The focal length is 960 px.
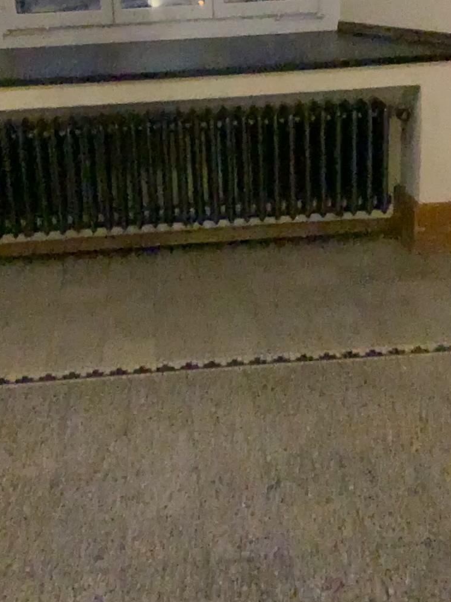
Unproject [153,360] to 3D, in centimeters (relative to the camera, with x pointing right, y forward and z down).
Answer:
(-26, 346, 21)

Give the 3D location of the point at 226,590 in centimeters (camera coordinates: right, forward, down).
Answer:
(0, 232, 67)

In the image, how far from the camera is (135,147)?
167 inches

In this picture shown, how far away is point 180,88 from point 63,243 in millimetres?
910

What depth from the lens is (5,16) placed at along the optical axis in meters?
4.76

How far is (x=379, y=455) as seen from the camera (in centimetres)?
284

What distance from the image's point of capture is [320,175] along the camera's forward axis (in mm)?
4341

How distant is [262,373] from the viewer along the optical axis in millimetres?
3345

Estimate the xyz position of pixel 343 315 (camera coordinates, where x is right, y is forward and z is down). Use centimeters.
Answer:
(46, 377, 5)

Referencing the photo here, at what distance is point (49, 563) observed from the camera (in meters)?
2.43

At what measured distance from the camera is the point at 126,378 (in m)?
3.35

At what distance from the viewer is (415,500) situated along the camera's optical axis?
8.64 feet

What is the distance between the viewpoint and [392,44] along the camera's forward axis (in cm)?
416
